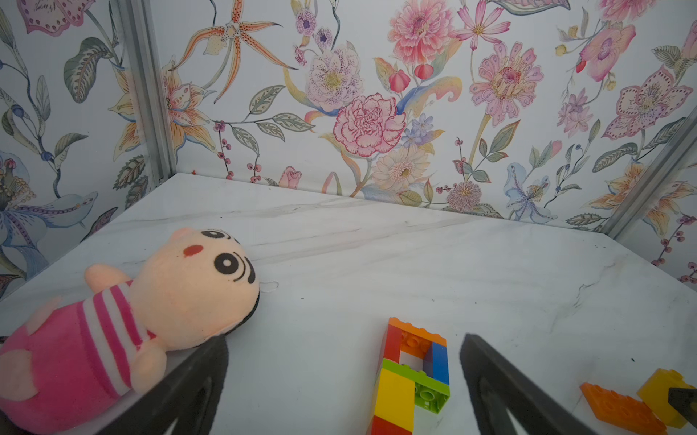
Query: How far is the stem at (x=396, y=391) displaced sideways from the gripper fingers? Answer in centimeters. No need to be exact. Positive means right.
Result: 4
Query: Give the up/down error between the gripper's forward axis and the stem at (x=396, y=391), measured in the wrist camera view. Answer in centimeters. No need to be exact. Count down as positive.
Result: 14
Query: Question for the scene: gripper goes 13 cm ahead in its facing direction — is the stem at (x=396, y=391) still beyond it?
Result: No.
